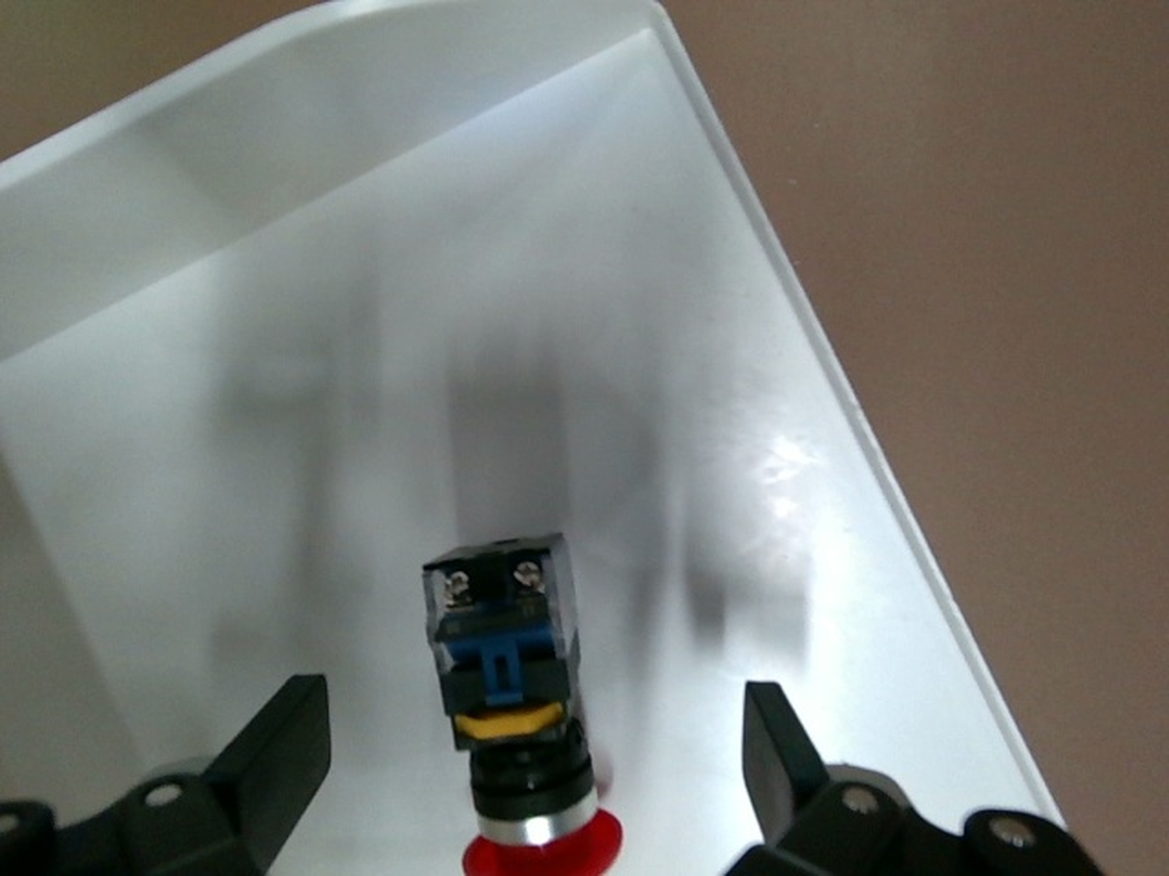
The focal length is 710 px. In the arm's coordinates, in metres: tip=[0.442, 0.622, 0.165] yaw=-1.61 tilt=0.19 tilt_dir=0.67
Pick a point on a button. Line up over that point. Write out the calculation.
Button: pixel (530, 721)
Spot straight below the gripper: (542, 697)
Offset right in the image: about 0.000 m
Offset up in the image: about -0.001 m
Image right, in the arm's axes = (cos(yaw), sin(yaw)) = (cos(-1.61), sin(-1.61)) = (-0.039, -0.999)
Image up, in the arm's axes = (-sin(yaw), cos(yaw)) = (0.999, -0.039)
Move = offset right * image right + offset up * image up = 0.000 * (-0.039, -0.999) + (-0.001) * (0.999, -0.039) = (-0.001, 0.000) m
Goal = tip + move = (0.442, 0.622) + (-0.001, 0.000) = (0.441, 0.622) m
Distance to move = sqrt((-0.001)^2 + 0.000^2) = 0.001 m
Lined up before the move (within 0.02 m)? 0.001 < 0.02, so yes
